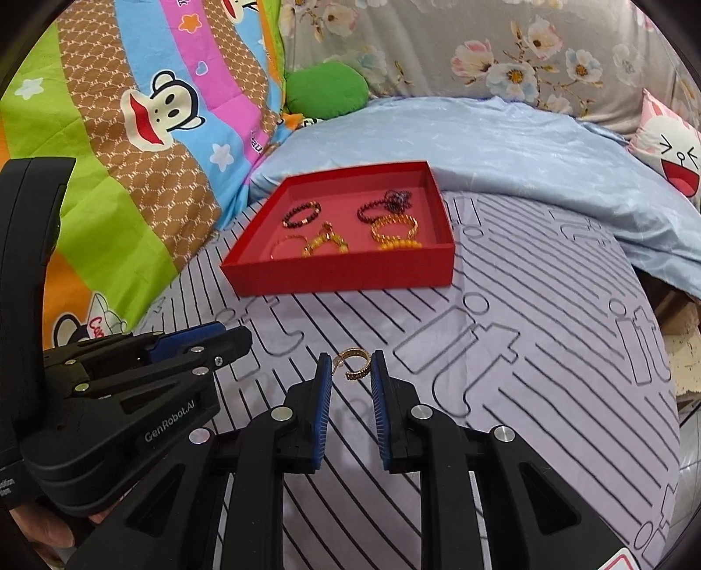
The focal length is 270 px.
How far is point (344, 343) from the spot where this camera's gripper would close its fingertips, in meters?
0.105

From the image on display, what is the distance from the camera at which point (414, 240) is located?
317 millimetres

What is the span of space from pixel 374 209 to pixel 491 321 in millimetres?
243

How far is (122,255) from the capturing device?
312mm

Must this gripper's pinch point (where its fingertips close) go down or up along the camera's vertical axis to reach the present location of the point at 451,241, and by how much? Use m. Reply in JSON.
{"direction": "up", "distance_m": 0.084}

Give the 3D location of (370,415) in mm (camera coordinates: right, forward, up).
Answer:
(14, 185, -88)

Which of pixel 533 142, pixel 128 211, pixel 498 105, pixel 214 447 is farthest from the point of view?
pixel 498 105

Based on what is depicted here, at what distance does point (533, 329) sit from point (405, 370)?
0.122 m

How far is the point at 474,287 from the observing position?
24.8 cm

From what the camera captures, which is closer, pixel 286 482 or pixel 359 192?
pixel 286 482

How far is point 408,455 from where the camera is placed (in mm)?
65

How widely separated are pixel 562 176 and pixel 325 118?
2.743 feet

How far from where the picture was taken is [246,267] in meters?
0.265

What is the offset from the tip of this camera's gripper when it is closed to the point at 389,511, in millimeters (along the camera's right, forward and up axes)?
(23, 4, -103)

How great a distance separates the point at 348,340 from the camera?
235 millimetres

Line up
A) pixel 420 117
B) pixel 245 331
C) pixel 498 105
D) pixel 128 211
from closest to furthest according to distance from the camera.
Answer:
pixel 245 331
pixel 128 211
pixel 420 117
pixel 498 105

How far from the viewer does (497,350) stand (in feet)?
0.648

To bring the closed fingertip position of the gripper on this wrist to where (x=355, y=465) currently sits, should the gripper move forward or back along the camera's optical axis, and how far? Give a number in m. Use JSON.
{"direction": "forward", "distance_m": 0.032}

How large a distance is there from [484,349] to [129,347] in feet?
0.819

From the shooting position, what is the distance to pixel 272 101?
2.074 feet

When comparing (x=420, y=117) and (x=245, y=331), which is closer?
(x=245, y=331)

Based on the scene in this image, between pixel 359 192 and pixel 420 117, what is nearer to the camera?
pixel 359 192

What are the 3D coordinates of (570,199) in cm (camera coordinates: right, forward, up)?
(34.9, 30.8, 15.3)

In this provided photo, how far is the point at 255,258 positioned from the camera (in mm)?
341

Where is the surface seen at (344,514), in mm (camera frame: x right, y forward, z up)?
(-5, 136, -145)

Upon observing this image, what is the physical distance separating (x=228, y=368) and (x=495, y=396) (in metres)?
0.234

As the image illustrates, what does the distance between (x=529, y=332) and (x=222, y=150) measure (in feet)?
1.904
